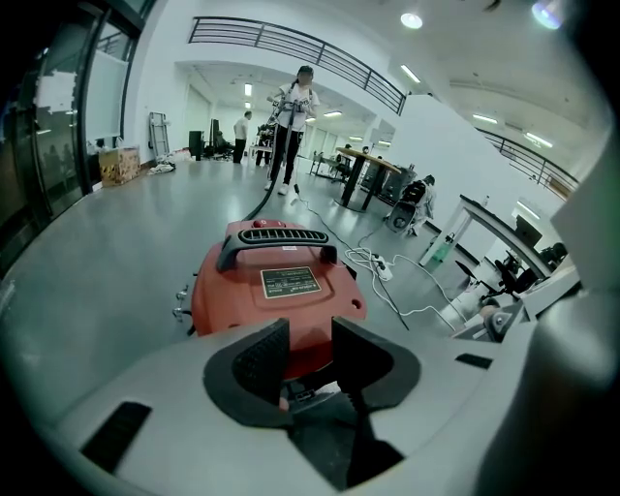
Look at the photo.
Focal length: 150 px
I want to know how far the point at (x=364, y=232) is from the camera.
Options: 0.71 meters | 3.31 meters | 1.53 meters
1.53 meters
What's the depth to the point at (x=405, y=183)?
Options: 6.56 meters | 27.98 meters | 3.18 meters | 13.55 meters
3.18 meters
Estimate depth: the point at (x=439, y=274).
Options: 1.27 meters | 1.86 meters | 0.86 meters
1.27 meters
